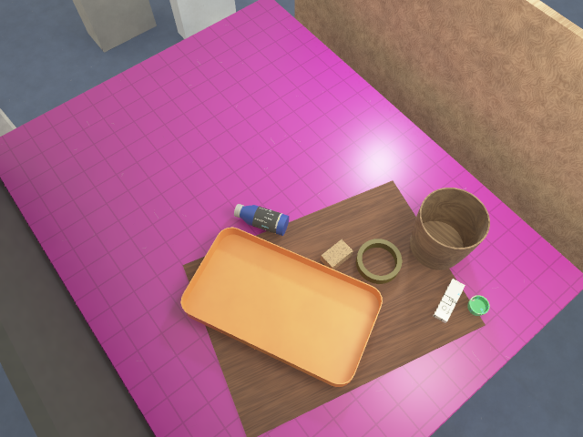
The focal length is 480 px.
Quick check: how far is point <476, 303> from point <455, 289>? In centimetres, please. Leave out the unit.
5.3
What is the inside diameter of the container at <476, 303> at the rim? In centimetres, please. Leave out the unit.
3.6
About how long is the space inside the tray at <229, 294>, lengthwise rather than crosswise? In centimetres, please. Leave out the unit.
37.6
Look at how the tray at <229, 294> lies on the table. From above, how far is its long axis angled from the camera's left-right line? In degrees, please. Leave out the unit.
25
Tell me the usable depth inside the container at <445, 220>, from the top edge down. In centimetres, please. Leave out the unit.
12.9
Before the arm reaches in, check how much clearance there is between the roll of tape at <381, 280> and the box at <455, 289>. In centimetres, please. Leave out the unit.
10.4
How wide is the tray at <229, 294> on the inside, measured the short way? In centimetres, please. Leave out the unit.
20.8
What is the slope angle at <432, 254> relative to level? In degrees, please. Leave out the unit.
86
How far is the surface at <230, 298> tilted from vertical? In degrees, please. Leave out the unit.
90
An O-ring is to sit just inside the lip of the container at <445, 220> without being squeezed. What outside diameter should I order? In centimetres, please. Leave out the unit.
13.2
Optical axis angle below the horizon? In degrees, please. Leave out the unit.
63
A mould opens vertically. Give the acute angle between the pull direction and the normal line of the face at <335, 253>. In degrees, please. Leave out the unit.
0
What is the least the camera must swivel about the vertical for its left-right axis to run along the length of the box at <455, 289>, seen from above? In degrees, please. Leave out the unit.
58
